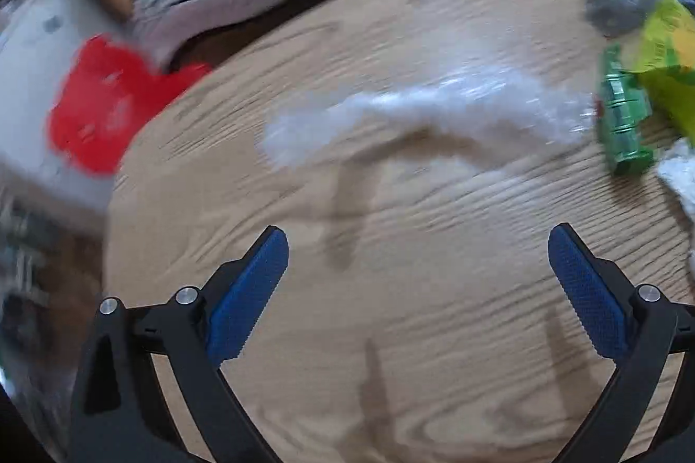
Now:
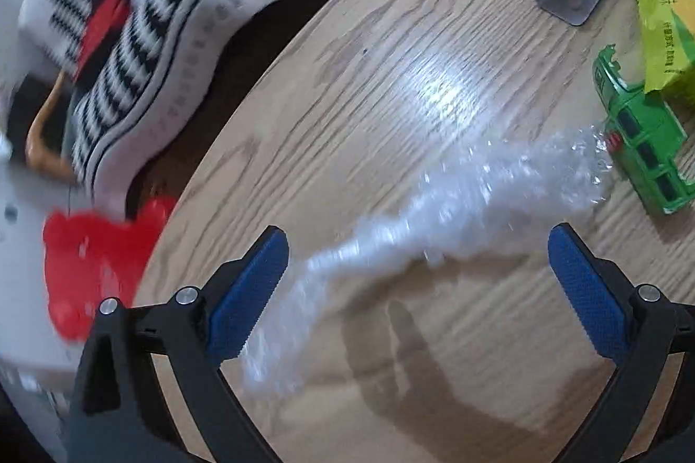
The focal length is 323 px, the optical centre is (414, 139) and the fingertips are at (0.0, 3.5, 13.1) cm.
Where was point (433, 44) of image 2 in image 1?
[501, 9]
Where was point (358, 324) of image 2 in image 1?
[355, 173]
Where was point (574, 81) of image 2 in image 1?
[587, 68]
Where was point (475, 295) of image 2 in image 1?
[456, 177]
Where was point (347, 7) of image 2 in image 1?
out of view
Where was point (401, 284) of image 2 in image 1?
[405, 151]
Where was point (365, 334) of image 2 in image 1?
[355, 184]
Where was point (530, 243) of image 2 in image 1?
[513, 154]
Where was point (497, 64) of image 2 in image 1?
[539, 37]
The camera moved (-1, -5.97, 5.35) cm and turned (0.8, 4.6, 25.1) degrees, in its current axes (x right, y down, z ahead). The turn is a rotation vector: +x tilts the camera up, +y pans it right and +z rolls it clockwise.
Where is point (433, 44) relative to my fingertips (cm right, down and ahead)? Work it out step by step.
In image 1: (501, 9)
Lens distortion: too large to triangulate
Depth by eye ≈ 19.0 cm
Right of the camera ≈ 1.2 cm
Down from the camera ≈ -5.8 cm
From the fingertips = (right, down, depth) - fingertips = (1.2, -5.8, 19.0) - (0.0, 3.5, 13.1) = (1.2, -9.3, 5.9) cm
Would the fingertips close on that exact spot? no
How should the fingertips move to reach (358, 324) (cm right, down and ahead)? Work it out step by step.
In image 1: (355, 173)
Lens distortion: too large to triangulate
Depth by eye ≈ 15.6 cm
Right of the camera ≈ -3.1 cm
Down from the camera ≈ 10.3 cm
From the fingertips = (right, down, depth) - fingertips = (-3.1, 10.3, 15.6) - (0.0, 3.5, 13.1) = (-3.1, 6.8, 2.5) cm
Would the fingertips close on that exact spot? no
